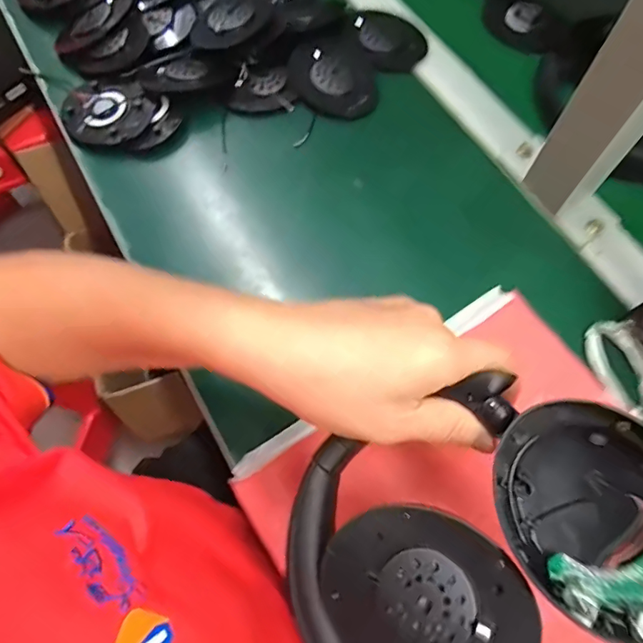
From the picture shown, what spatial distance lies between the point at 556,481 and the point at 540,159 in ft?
0.797

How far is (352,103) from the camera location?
1.339ft

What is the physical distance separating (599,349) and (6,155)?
0.843 m

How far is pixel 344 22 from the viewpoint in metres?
0.434

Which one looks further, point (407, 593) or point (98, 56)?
point (98, 56)

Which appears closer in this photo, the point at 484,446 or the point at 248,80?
the point at 484,446

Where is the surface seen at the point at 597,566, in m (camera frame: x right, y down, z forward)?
(0.110, 0.097, 0.189)

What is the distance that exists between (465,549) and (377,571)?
4.1cm

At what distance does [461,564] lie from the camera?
211 mm

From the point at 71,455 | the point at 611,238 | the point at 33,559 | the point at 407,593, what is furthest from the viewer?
the point at 611,238

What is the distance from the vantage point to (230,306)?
22.2 centimetres

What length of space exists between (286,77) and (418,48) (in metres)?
0.125

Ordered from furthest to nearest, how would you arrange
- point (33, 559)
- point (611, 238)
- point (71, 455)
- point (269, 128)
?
point (269, 128), point (611, 238), point (71, 455), point (33, 559)

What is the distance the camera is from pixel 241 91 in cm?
41.2

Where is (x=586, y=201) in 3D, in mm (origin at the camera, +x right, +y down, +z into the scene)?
(209, -95, 375)

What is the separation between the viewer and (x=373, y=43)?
1.415ft

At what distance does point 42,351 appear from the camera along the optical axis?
244 mm

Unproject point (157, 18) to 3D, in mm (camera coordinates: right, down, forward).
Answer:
(-148, -274, 430)

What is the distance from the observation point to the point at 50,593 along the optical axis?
0.570 ft

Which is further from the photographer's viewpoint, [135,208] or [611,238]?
[135,208]

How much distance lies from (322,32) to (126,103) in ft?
0.602

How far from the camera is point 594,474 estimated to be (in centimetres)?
20.8

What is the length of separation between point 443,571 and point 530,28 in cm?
48.7
